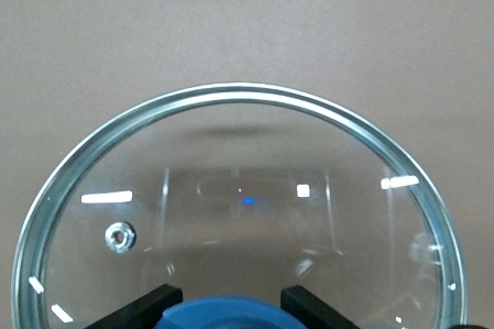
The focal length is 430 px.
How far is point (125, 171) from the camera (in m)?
0.301
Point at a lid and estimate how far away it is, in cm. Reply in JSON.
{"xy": [247, 189], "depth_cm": 29.5}
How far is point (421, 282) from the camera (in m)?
0.281
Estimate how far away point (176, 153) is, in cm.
30.1
